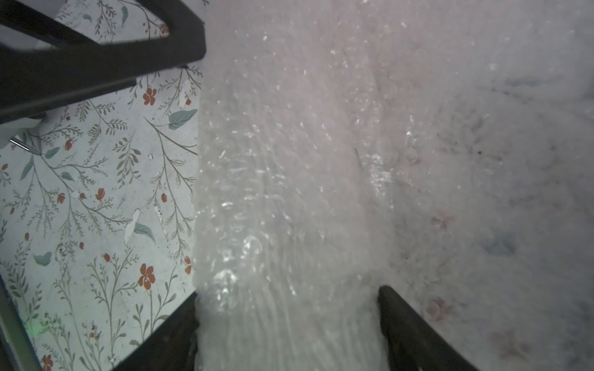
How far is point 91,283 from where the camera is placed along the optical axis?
0.20m

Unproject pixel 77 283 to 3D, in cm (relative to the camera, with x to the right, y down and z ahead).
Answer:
(-21.1, 9.2, 20.0)

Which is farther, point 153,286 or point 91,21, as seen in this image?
point 91,21

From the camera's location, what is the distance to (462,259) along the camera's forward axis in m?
0.13

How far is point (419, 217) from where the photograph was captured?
0.445 feet

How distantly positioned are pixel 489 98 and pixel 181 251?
0.828ft

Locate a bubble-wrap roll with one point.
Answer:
[289, 193]

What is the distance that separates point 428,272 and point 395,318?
6.8cm

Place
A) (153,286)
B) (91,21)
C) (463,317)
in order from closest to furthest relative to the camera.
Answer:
(463,317) → (153,286) → (91,21)

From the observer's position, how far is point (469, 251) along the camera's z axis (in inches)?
4.97

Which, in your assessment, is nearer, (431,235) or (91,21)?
(431,235)

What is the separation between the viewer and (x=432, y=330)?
0.226 feet

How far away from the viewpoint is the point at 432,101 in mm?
145

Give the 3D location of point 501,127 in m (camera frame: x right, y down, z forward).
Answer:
(0.132, -0.033, 0.132)

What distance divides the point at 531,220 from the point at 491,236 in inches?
0.89

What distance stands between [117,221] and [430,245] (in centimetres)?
26.7

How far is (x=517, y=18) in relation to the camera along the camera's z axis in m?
0.14

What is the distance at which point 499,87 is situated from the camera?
0.14m
